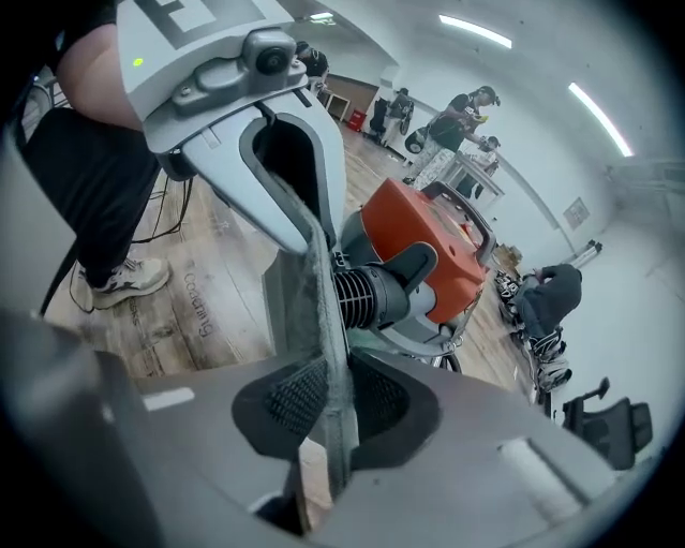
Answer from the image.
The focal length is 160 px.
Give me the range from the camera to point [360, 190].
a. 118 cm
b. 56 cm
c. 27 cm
a
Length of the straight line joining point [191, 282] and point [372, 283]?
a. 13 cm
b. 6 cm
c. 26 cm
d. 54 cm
d
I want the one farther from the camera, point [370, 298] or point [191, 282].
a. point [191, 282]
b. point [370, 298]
a
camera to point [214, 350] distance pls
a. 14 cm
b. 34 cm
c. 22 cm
b
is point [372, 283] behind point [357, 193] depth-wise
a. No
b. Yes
a
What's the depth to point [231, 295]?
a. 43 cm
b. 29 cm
a
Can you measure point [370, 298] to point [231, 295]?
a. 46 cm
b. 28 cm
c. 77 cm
a
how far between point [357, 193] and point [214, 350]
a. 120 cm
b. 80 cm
a
